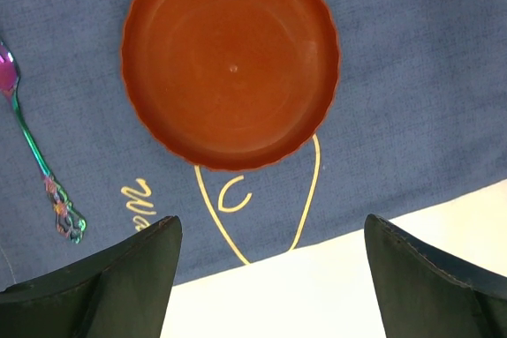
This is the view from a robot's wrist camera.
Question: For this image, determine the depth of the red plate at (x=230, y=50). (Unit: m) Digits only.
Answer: 0.288

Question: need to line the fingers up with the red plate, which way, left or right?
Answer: left

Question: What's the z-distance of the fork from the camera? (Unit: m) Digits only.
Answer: 0.270

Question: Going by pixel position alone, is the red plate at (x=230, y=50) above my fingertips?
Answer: yes

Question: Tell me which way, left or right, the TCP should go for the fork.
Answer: left

